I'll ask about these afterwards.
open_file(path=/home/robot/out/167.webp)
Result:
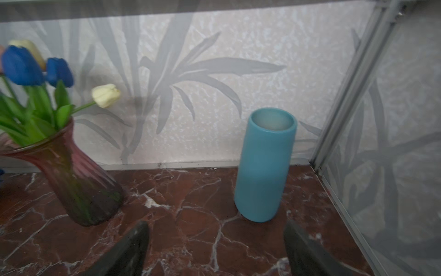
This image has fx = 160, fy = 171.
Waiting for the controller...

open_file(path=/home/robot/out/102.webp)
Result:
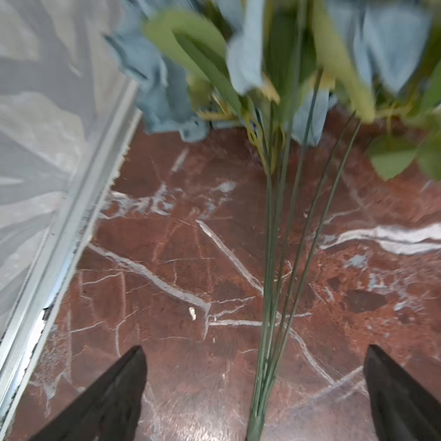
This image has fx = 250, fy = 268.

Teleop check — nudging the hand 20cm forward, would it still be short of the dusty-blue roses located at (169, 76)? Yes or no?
no
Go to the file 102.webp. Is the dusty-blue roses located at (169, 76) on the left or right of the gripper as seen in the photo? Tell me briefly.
Left, that's it.
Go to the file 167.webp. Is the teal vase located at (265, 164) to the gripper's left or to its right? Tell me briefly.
Looks like right.
